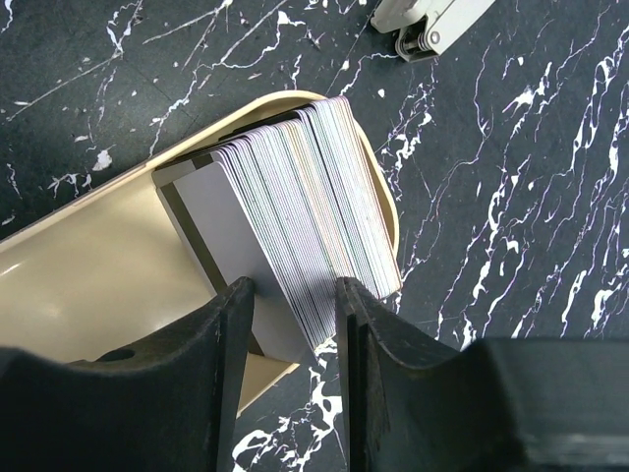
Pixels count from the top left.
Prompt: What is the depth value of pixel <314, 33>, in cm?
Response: 19.1 centimetres

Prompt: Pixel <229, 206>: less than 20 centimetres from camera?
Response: Yes

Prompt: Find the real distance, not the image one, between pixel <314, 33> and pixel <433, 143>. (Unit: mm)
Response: 98 millimetres

